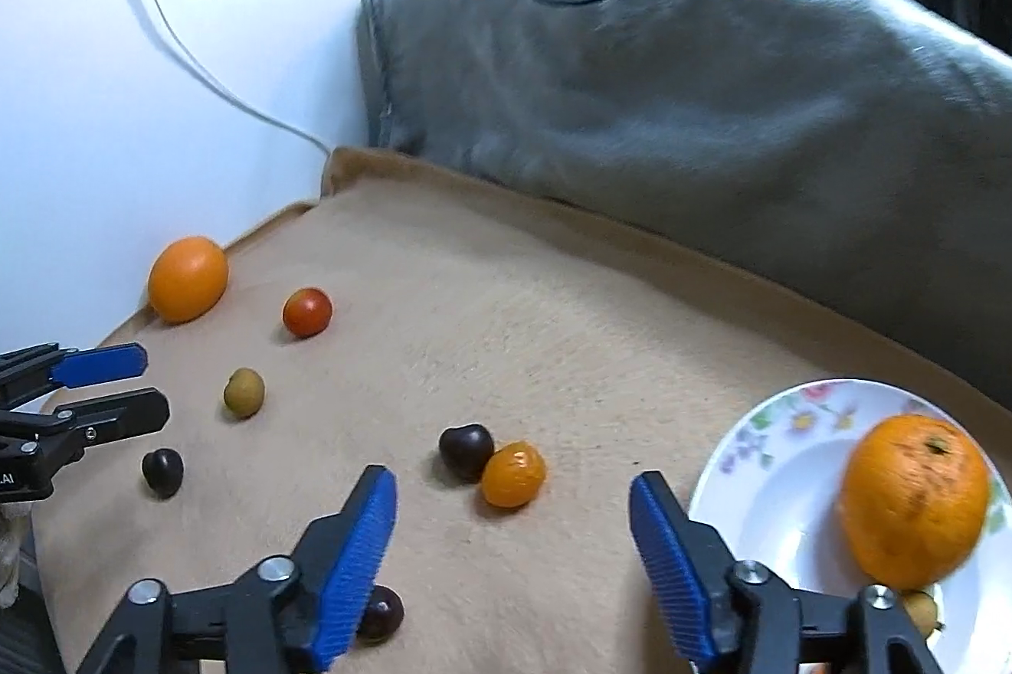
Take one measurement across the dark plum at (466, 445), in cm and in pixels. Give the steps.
True size ≈ 2.6 cm
Edges: (451, 474), (478, 423)
Size in the image = sqrt((478 - 451)^2 + (474 - 423)^2) = 58 px
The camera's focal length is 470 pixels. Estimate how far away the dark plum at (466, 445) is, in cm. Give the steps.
Distance from the camera = focal length * true size / size in the image = 470 * 2.6 / 58 = 21.1 cm
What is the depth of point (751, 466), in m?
0.168
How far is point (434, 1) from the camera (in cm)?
28.9
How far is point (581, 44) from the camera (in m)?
0.229
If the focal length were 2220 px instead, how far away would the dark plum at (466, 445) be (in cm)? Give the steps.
Distance from the camera = focal length * true size / size in the image = 2220 * 2.6 / 58 = 99.5 cm
